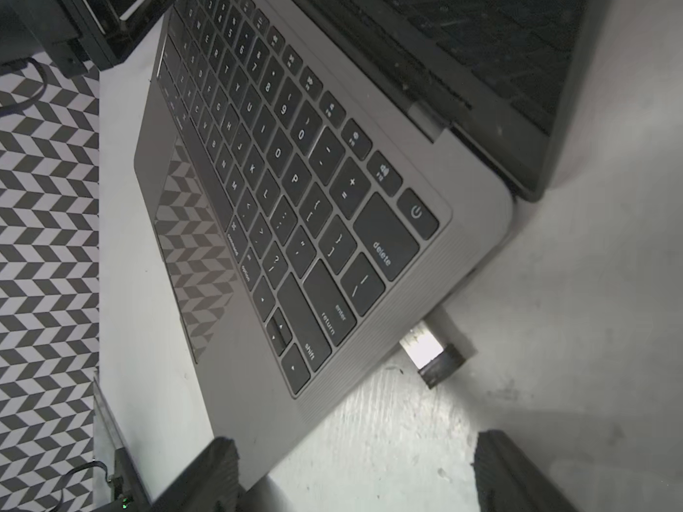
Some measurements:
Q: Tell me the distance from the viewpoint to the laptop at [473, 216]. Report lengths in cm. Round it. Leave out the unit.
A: 9
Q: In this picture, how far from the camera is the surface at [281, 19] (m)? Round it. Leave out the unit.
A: 0.15
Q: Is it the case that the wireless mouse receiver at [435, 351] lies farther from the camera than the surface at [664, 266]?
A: yes
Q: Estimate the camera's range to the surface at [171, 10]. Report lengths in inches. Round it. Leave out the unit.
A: 9
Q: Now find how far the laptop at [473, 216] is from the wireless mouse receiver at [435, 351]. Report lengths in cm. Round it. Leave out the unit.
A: 4
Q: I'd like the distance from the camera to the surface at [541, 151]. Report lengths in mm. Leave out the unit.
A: 87
